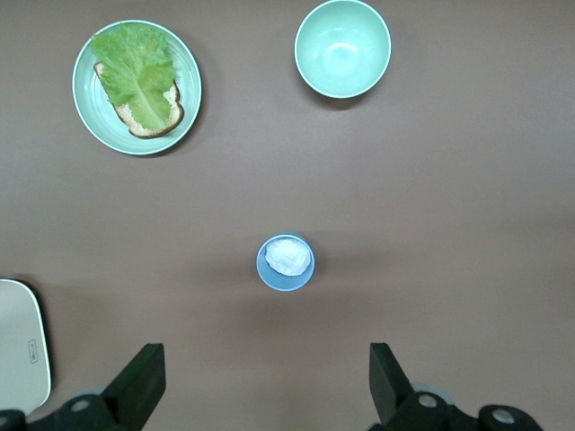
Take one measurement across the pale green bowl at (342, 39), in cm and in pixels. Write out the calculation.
Real span ≈ 13.5 cm
Opposite edges: (295, 49), (390, 49)
Apparent span = 390 − 295 = 95 px
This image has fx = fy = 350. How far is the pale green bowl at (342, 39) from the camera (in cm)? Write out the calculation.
Distance from the camera = focal length × real span / apparent span = 350 × 13.5 / 95 = 49.7 cm
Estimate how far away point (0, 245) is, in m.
0.59
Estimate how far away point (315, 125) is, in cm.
55.1
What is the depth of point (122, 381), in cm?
11.8
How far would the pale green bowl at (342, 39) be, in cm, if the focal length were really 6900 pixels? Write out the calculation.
Distance from the camera = focal length × real span / apparent span = 6900 × 13.5 / 95 = 980.5 cm
